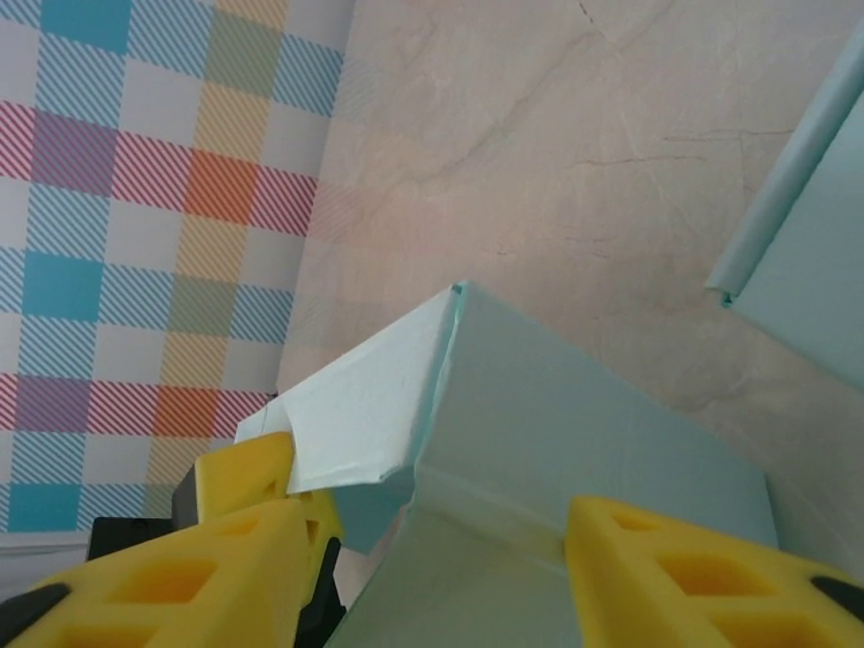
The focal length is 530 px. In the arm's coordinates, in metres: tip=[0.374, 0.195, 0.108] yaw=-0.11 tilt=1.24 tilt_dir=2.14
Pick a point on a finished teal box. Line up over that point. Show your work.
Finished teal box: at (790, 269)
Spot straight below the gripper: (454, 525)
Error right in the image: about 0.040 m
Error up in the image: about 0.045 m
Image right, in the arm's axes = (cos(yaw), sin(yaw)) = (cos(-0.11), sin(-0.11)) = (0.994, -0.110)
Image up, in the arm's axes = (-sin(yaw), cos(yaw)) = (0.110, 0.994)
Move = error right * image right + error up * image up = 0.040 * (0.994, -0.110) + 0.045 * (0.110, 0.994) = (0.045, 0.040) m
New position = tip + move = (0.374, 0.195) + (0.045, 0.040) = (0.419, 0.235) m
Distance to move = sqrt(0.045^2 + 0.040^2) = 0.060 m
Lined up before moving (within 0.02 m)? 0.060 >= 0.02, so no
